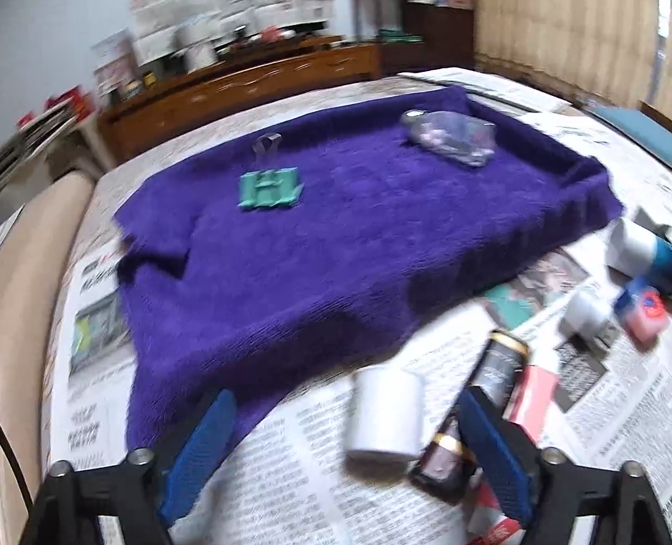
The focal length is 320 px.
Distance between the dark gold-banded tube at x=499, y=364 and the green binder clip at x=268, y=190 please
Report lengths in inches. around 7.4 inches
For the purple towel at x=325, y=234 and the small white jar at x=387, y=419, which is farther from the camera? the purple towel
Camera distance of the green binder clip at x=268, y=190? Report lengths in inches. around 8.9 inches
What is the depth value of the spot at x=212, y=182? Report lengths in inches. around 10.0 inches
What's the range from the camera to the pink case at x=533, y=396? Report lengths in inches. around 4.3 inches
